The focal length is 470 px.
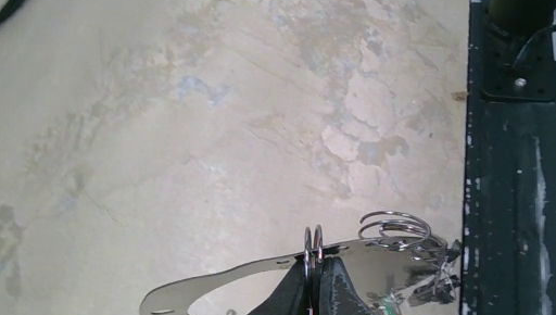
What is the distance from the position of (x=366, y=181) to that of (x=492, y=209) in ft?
0.366

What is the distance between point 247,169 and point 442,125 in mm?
188

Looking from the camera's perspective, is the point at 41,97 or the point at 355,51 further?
the point at 41,97

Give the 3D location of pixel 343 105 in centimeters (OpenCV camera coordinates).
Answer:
(6.5, -5.0, 45.7)

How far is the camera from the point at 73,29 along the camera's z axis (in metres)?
0.570

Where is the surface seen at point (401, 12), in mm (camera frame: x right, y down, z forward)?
(135, -158, 505)

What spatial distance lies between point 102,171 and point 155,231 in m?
0.088

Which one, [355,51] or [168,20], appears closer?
[355,51]

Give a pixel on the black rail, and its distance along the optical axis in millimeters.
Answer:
(501,250), 356 millimeters

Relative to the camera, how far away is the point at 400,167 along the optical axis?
0.413m

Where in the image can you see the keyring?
(396, 228)

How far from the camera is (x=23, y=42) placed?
0.572 metres

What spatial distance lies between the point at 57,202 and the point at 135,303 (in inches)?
5.17

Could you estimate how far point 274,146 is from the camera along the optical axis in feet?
1.468

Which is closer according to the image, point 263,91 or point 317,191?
point 317,191

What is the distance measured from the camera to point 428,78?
45.7 centimetres

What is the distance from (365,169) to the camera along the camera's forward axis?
1.374 ft

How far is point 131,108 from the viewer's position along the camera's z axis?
0.499 metres

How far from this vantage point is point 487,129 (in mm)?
413
